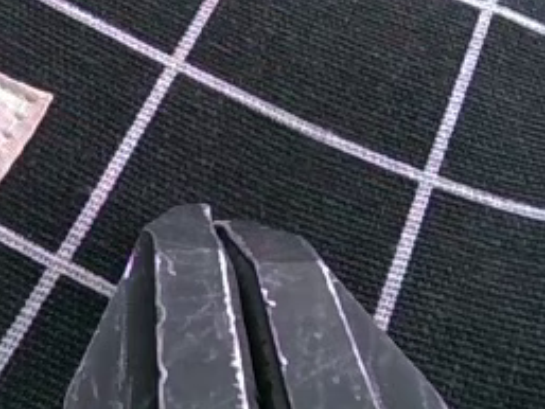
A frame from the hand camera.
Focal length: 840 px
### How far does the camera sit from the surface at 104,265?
Approx. 96 millimetres

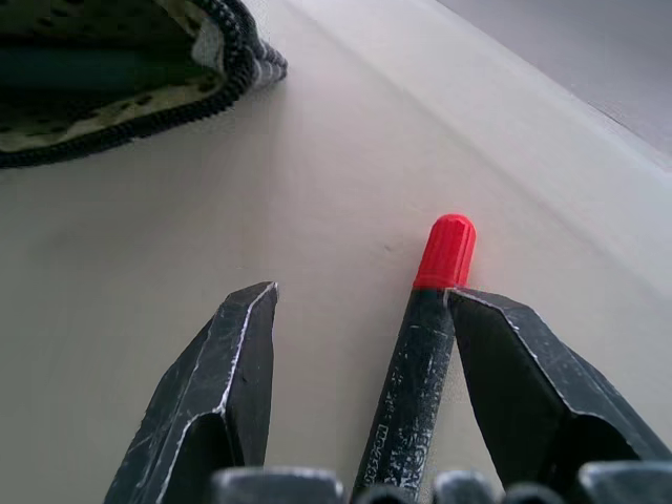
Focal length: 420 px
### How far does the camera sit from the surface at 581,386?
Approx. 60 millimetres

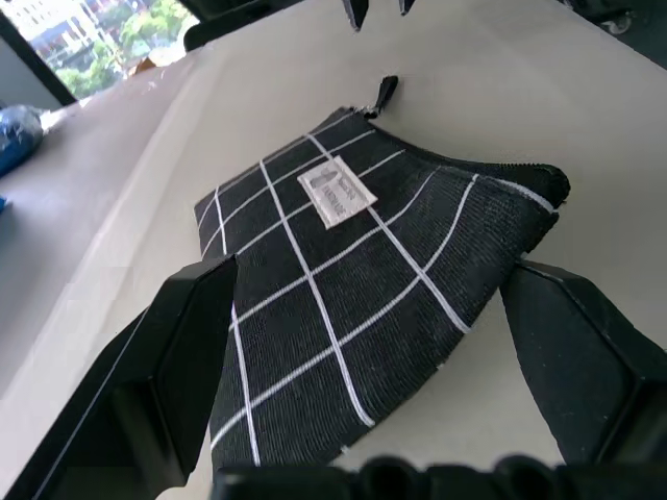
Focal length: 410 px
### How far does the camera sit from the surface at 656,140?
Approx. 173 millimetres

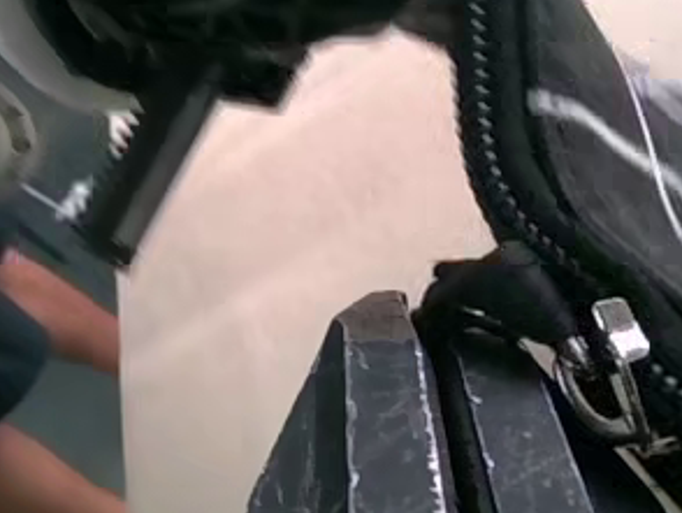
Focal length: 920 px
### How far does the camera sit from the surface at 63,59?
Approx. 173 millimetres

